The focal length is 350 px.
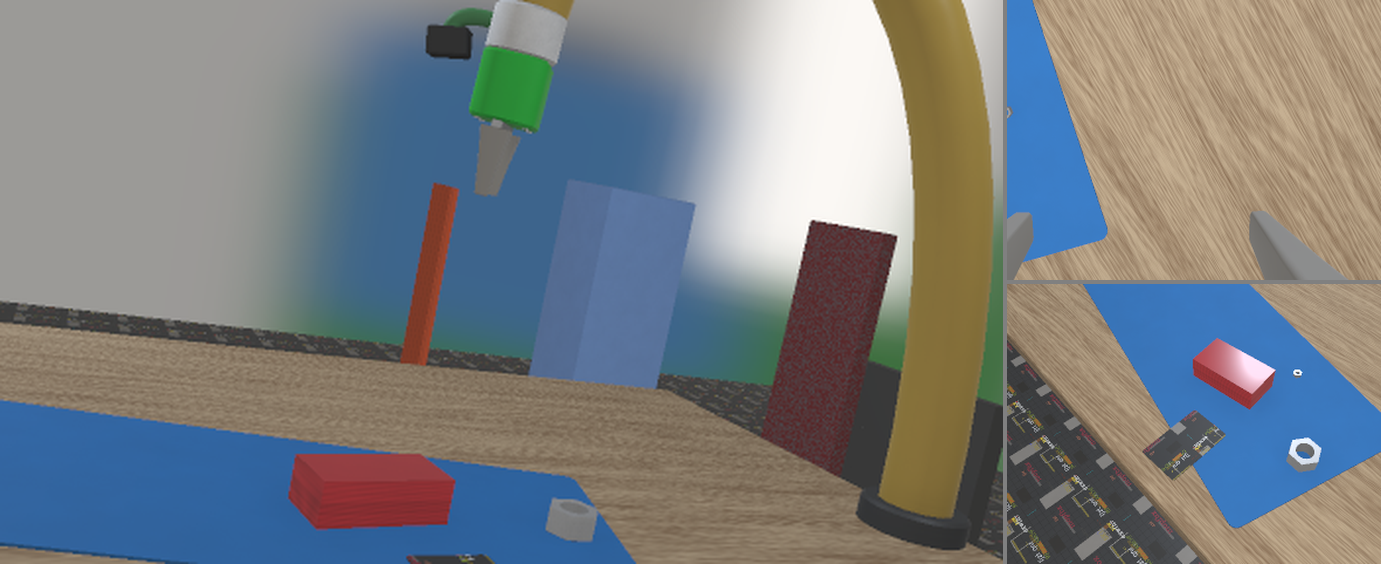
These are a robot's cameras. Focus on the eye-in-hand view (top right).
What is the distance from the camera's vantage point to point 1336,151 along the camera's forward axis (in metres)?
0.344

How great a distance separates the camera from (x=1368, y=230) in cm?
36.6

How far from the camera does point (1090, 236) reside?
1.104 ft

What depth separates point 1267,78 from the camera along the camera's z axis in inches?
12.61

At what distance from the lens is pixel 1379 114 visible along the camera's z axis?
13.37 inches

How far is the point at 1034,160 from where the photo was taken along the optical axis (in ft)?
1.028

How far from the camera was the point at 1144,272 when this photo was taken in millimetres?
353

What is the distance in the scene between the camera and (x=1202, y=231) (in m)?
0.349
